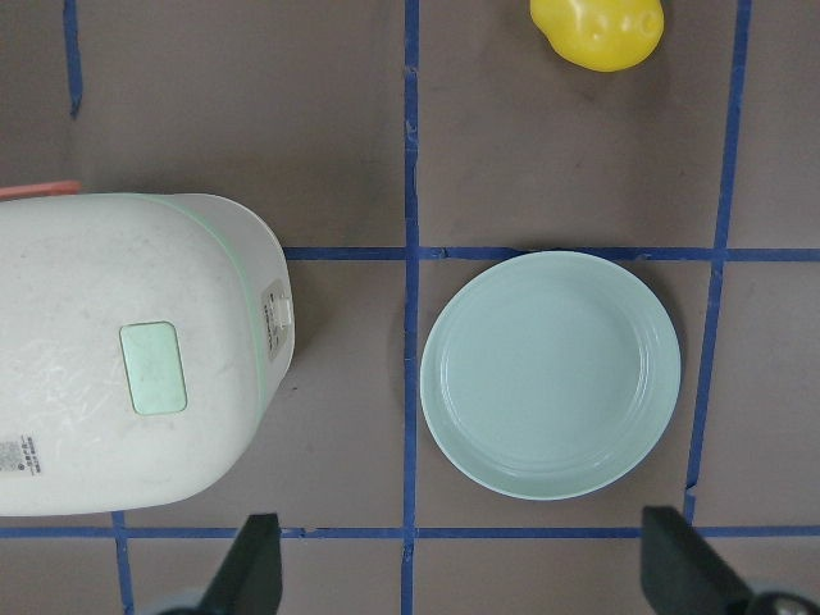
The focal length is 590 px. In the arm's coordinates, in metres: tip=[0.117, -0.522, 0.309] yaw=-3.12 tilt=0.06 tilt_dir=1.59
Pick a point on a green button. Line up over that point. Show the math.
Green button: pixel (149, 345)
Where the gripper would land: (429, 322)
Offset right in the picture ≈ -0.137 m
Offset up in the picture ≈ 0.025 m (as if seen from straight overhead; perspective puts the point's pixel below the landing spot)
Picture right, in the arm's axes = (cos(yaw), sin(yaw)) = (cos(-3.12), sin(-3.12)) = (-1.000, -0.022)
Picture up, in the arm's axes = (-sin(yaw), cos(yaw)) = (0.022, -1.000)
Move = offset right × picture right + offset up × picture up = -0.137 × (-1.000, -0.022) + 0.025 × (0.022, -1.000) = (0.138, -0.022) m
New position = tip + move = (0.117, -0.522) + (0.138, -0.022) = (0.255, -0.544) m
Distance to move = √(0.138² + (-0.022)²) = 0.140 m
Lined up to begin with (within 0.02 m)? 0.140 ≥ 0.02, so no
